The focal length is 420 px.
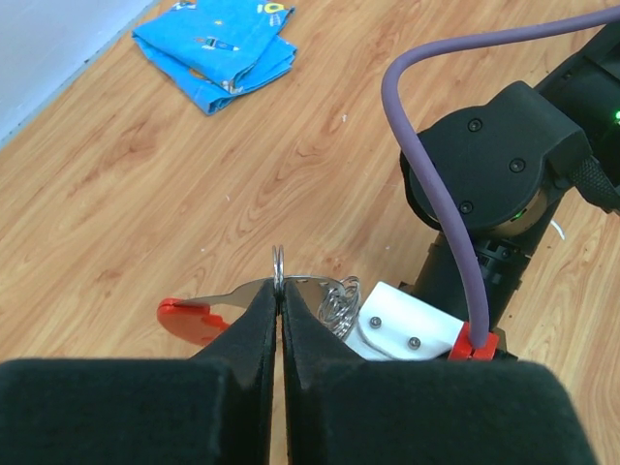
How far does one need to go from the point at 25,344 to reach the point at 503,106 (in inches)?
17.21

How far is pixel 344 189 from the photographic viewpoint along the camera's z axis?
0.45 metres

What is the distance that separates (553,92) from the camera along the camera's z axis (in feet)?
0.81

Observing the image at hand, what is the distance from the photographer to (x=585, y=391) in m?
0.35

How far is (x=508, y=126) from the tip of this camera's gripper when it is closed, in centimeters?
12.4

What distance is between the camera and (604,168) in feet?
0.77

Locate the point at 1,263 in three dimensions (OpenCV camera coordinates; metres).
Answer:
(-0.329, 0.032, 0.420)

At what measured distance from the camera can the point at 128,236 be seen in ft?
1.41

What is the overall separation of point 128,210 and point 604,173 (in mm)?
414

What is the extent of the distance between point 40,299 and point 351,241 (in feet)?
1.04

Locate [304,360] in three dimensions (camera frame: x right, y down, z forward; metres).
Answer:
(-0.001, 0.025, 0.080)

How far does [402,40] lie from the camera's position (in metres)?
0.55

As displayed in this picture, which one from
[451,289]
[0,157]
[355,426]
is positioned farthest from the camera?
[0,157]

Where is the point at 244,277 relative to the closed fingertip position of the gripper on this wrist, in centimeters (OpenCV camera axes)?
(-5.3, 2.4, 25.6)

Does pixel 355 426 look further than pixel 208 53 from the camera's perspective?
No

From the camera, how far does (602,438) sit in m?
0.33

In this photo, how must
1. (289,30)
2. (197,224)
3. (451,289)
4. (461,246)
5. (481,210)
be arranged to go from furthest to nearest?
(289,30), (197,224), (451,289), (481,210), (461,246)

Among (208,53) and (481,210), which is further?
(208,53)

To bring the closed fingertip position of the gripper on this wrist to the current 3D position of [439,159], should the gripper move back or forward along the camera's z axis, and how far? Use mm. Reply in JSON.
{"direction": "forward", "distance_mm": 52}

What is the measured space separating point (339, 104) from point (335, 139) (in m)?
0.05

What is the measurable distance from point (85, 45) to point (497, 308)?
0.61 meters

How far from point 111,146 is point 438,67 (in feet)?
1.33

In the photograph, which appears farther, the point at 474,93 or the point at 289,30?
the point at 289,30

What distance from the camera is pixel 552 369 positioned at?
35.8 cm

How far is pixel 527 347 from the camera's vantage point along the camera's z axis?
1.203 feet

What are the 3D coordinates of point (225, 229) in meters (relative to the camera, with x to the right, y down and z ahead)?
(-0.089, -0.003, 0.430)

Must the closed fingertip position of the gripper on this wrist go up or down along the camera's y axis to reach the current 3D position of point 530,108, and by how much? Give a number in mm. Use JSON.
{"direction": "up", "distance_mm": 73}
